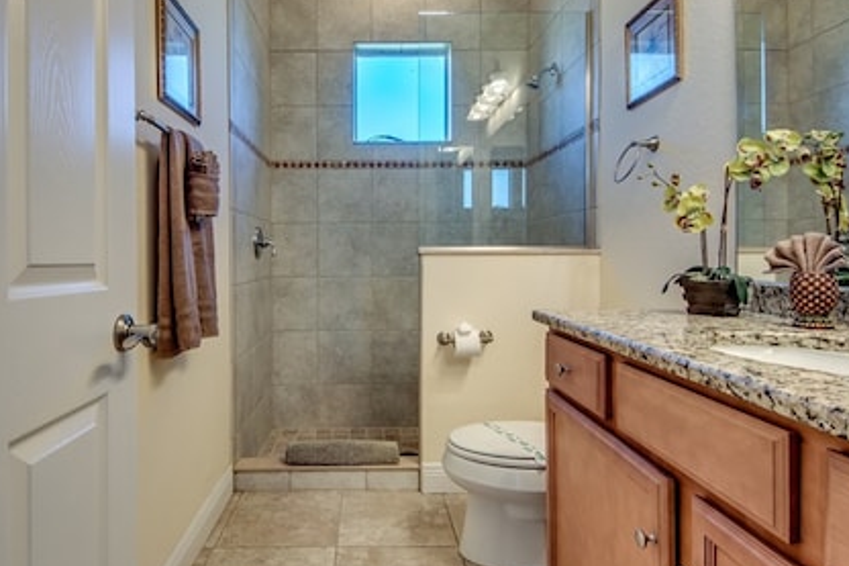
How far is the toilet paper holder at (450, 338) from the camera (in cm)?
236.4
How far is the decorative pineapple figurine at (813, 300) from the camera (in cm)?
113.8
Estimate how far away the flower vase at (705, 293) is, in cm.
142.5
